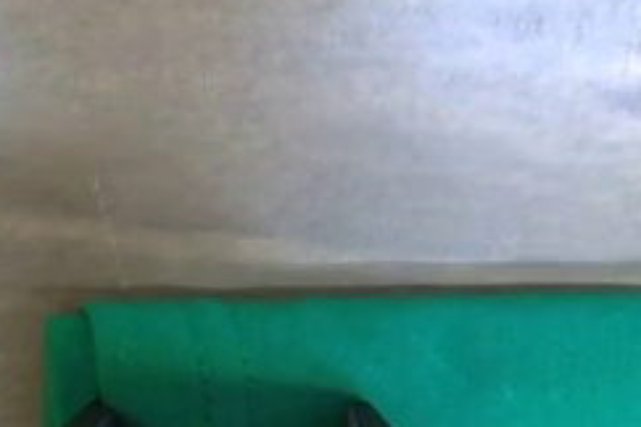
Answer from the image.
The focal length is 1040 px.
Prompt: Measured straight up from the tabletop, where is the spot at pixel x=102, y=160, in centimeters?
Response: 0.0

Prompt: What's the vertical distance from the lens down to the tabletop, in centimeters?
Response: 14.6

